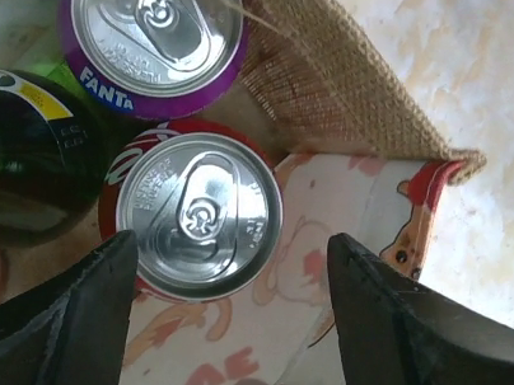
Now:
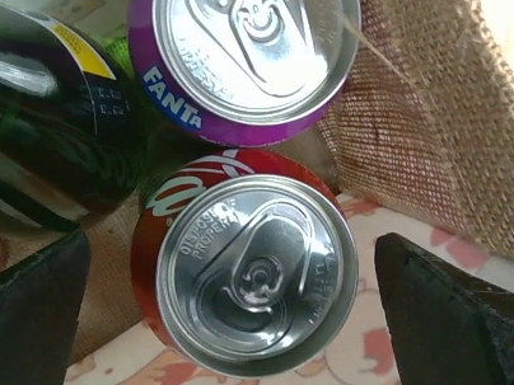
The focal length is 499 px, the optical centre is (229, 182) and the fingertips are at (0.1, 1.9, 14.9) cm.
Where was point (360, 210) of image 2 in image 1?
[300, 161]
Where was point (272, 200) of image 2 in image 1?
[200, 153]
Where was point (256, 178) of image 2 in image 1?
[181, 138]
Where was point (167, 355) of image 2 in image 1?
[158, 319]
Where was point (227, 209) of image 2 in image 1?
[165, 167]
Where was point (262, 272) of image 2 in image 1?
[202, 211]
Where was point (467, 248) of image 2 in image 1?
[371, 162]
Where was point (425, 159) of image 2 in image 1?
[325, 96]
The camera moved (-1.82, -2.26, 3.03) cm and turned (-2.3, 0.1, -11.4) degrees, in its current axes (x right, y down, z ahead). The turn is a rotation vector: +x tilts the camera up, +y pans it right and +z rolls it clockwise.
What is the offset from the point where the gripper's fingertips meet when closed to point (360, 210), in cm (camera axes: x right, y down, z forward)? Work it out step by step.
Match in image 1: (300, 161)
Lens distortion: small
Corrected for the turn = (300, 161) rotated by (2.3, -0.1, 11.4) degrees = (304, 155)
Shift in x = 304 - 360 = -56 px
Pixels from centre = 304 - 229 = 75 px
Depth = (focal length · move right - pixels from centre · move ahead) / shift = (499 · (-1.82) - 75 · 3.03) / (-56) = (-908.18 - 227.25) / (-56) = -1135.43 / (-56) = 20.3 cm
Right of the camera = (x - centre x) · depth / focal length = (360 - 229) · 20.3 / 499 = 5.3 cm
Down from the camera = (y - centre y) · depth / focal length = (210 - 182) · 20.3 / 499 = 1.1 cm
From the fingertips = (right, down, depth) - fingertips = (5.3, 1.1, 20.3) - (0.1, 1.9, 14.9) = (5.2, -0.8, 5.4) cm
Between the fingers? no
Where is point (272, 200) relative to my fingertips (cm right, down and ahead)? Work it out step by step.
Match in image 1: (200, 153)
Lens distortion: small
Corrected for the turn = (200, 153) rotated by (2.3, -0.1, 11.4) degrees = (207, 128)
Shift in y = 128 - 200 = -72 px
Pixels from centre = 128 - 182 = -54 px
Depth = (focal length · move down - pixels from centre · move ahead) / shift = (499 · (-2.26) - (-54) · 3.03) / (-72) = (-1127.74 - (-163.62)) / (-72) = -964.12 / (-72) = 13.4 cm
Right of the camera = (x - centre x) · depth / focal length = (272 - 229) · 13.4 / 499 = 1.2 cm
Down from the camera = (y - centre y) · depth / focal length = (200 - 182) · 13.4 / 499 = 0.5 cm
From the fingertips = (right, down, depth) - fingertips = (1.2, 0.5, 13.4) - (0.1, 1.9, 14.9) = (1.1, -1.4, -1.5) cm
Between the fingers? no
